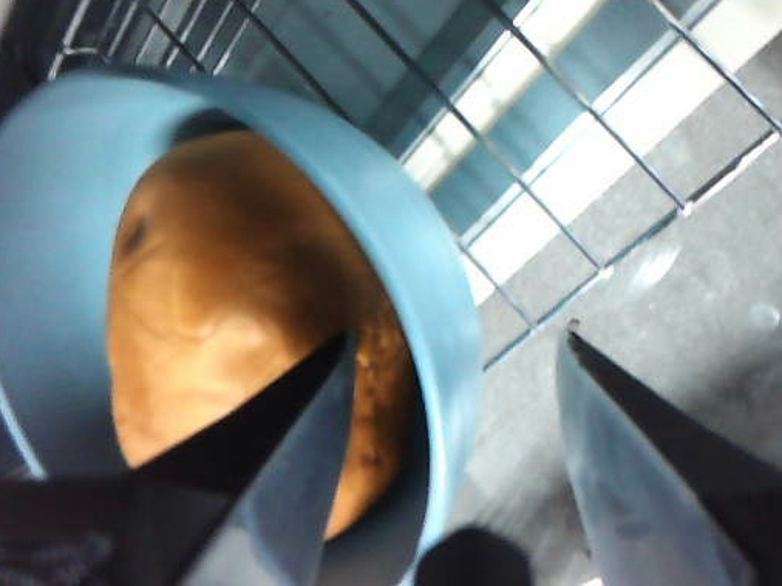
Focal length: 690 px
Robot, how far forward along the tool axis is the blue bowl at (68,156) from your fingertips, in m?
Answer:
Estimated 0.028 metres.
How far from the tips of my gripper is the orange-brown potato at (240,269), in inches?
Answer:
Around 1.7 inches to the orange-brown potato at (240,269).
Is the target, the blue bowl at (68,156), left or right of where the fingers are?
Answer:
Confirmed: left.
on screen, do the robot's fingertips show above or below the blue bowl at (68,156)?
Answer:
In the shot, the robot's fingertips are below the blue bowl at (68,156).
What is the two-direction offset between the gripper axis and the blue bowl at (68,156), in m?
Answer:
Shift 0.084 metres left and 0.030 metres up.
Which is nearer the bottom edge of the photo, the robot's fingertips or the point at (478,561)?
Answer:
The point at (478,561) is nearer the bottom of the photo than the robot's fingertips.
